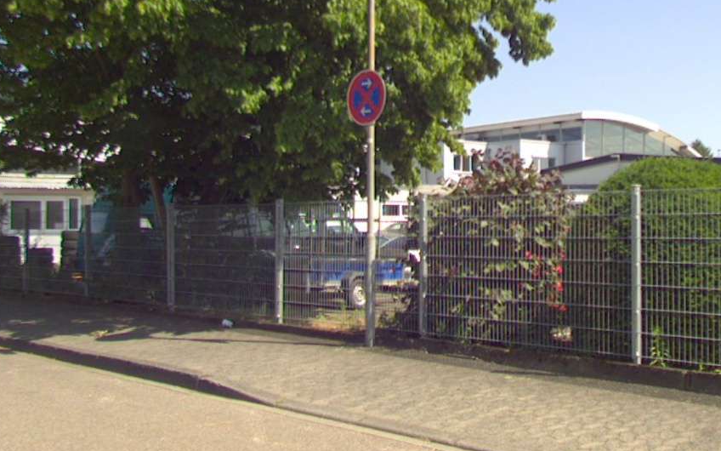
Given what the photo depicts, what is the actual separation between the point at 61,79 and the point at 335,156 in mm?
4216

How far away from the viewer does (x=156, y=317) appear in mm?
10801

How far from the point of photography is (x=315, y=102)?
34.7 feet

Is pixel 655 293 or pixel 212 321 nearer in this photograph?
pixel 655 293

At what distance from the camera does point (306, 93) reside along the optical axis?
1071 cm

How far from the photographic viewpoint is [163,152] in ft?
46.6

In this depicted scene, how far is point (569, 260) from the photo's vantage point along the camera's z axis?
9.62m

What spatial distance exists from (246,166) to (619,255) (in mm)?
7334

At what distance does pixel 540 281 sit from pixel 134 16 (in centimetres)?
651

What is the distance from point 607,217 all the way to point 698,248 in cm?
84

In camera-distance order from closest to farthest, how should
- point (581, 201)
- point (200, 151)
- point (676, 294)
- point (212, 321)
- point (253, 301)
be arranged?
point (676, 294), point (581, 201), point (212, 321), point (253, 301), point (200, 151)

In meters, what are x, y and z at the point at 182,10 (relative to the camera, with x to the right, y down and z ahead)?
(-2.19, -2.61, 10.76)

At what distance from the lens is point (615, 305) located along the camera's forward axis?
24.7 feet

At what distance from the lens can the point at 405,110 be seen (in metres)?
11.9

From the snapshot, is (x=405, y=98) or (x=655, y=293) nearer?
(x=655, y=293)

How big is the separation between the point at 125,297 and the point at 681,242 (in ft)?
29.0

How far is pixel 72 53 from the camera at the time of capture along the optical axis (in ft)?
46.8

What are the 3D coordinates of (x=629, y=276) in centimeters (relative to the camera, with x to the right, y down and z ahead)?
(241, 45, 740)

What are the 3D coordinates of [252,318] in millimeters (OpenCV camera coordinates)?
(-1253, 1079, 10317)

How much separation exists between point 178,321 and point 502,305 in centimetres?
417

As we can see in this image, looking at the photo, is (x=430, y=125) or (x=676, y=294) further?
(x=430, y=125)

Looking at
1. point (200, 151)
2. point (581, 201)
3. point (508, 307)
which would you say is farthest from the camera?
point (200, 151)

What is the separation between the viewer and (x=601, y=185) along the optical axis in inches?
309
